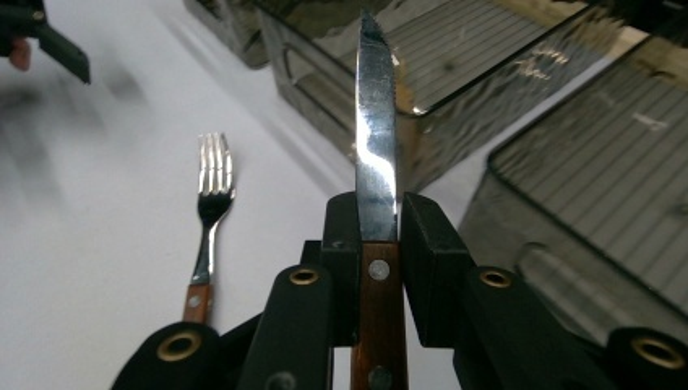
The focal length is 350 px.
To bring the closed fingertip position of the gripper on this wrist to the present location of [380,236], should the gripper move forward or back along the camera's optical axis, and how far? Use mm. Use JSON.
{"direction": "back", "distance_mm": 22}

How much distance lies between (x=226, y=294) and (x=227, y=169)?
0.091m

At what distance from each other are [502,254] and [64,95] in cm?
37.2

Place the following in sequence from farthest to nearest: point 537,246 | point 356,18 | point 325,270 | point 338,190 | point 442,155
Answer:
point 356,18 → point 338,190 → point 442,155 → point 537,246 → point 325,270

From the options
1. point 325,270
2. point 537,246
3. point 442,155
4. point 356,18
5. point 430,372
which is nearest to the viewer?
point 325,270

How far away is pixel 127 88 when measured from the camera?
0.310m

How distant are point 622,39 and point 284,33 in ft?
0.929

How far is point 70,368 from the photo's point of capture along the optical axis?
0.181m

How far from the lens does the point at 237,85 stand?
303 millimetres

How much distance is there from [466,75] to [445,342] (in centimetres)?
26.9

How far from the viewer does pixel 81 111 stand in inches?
11.67

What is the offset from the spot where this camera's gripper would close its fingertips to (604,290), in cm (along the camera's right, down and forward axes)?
(8.6, 2.8, 1.5)

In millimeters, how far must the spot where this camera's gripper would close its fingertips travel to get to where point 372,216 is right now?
20

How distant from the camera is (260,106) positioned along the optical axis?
0.286m

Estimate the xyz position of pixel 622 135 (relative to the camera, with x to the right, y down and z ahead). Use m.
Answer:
(0.197, -0.042, 0.248)

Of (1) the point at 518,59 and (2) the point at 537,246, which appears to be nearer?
(2) the point at 537,246

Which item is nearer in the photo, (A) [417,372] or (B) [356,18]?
(A) [417,372]

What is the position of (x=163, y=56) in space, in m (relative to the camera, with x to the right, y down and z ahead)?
(-0.172, -0.133, 0.335)

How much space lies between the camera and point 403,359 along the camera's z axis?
0.075m

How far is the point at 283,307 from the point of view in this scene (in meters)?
0.060

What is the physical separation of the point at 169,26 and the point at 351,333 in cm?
39.8

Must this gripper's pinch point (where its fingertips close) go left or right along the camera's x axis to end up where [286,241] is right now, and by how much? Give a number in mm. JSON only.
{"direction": "left", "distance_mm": 44}

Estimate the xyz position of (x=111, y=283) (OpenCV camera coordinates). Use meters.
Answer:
(-0.137, 0.052, 0.206)

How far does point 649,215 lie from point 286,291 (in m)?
0.246

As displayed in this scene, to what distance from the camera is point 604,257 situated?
12.0cm

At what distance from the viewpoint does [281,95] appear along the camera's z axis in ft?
0.940

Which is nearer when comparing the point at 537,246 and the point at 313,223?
the point at 537,246
